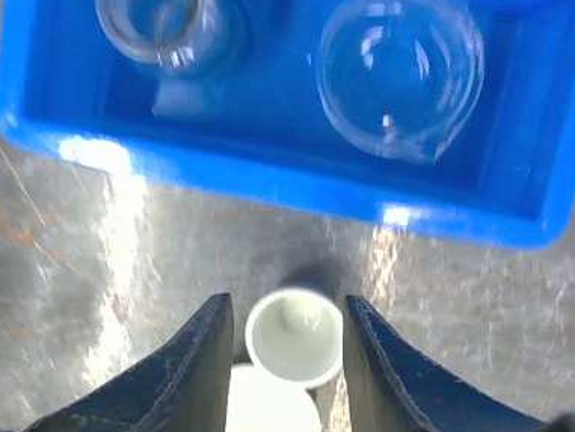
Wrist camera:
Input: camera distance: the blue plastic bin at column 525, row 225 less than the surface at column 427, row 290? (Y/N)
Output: Y.
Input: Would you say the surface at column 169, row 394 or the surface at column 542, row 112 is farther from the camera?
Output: surface at column 542, row 112
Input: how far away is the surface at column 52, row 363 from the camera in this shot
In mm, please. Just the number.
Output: 304
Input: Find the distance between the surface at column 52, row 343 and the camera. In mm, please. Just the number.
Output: 302
